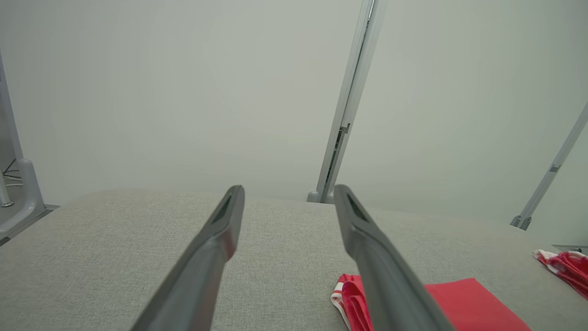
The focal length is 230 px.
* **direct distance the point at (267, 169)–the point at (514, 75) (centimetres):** 93.8
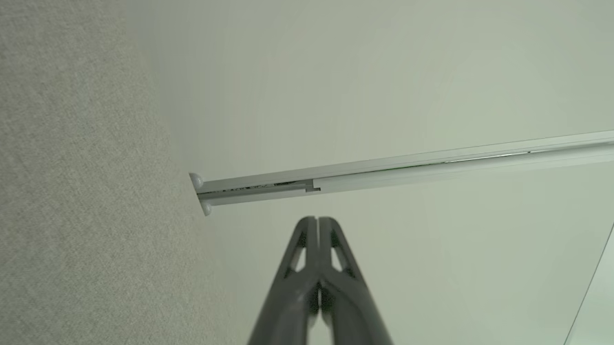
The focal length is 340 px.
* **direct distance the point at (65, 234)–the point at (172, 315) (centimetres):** 13.1
